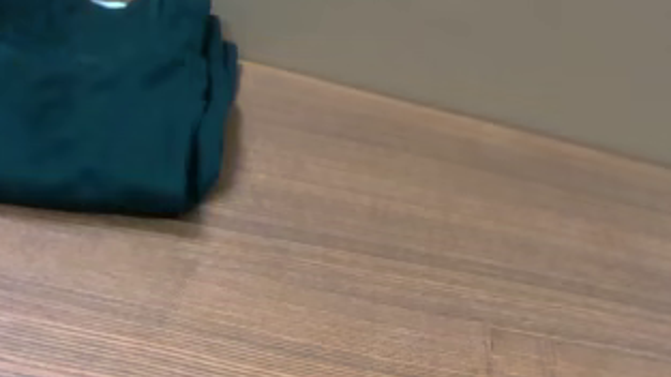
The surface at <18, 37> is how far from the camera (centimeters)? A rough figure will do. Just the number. 51
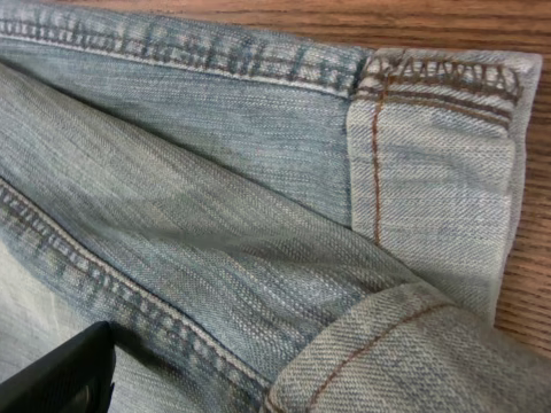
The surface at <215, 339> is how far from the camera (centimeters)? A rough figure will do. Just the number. 10
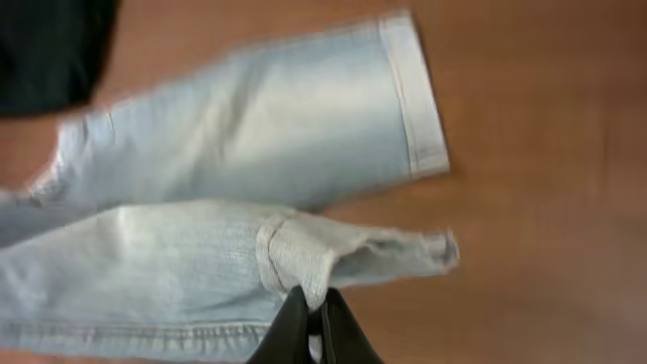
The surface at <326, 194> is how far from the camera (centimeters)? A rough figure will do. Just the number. 35
